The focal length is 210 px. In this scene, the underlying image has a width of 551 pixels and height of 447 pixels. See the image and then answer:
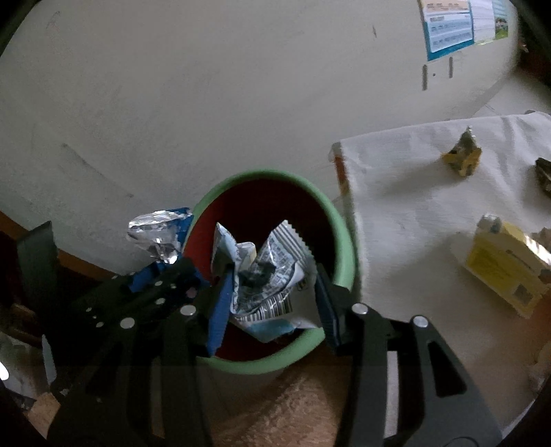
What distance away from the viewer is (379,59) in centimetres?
31.5

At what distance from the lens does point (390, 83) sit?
1.210ft

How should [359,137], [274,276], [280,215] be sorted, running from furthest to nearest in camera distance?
[280,215]
[359,137]
[274,276]

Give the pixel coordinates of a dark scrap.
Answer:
[543, 171]

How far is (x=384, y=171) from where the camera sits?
0.222 meters

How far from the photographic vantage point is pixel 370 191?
0.219m

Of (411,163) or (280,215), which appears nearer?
(411,163)

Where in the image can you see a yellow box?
[506, 271]

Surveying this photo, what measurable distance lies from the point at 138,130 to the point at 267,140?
239 millimetres

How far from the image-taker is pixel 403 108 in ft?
1.435

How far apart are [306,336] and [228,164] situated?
13.17 inches

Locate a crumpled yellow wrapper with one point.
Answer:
(463,154)

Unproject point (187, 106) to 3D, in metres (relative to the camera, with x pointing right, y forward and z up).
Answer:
(-0.136, 0.280, 0.174)

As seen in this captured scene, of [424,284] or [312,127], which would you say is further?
[312,127]

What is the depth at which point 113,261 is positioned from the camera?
0.446 m

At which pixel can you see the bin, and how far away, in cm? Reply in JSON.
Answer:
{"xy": [344, 240], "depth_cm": 18.5}

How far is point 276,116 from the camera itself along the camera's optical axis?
356 millimetres

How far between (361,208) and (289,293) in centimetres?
14.6

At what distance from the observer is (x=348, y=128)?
0.434 m

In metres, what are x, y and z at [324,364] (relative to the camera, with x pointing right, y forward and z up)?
(0.054, 0.180, -0.158)

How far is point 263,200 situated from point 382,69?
39.6cm

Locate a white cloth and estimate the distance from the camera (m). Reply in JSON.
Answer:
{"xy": [413, 206], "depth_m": 0.190}
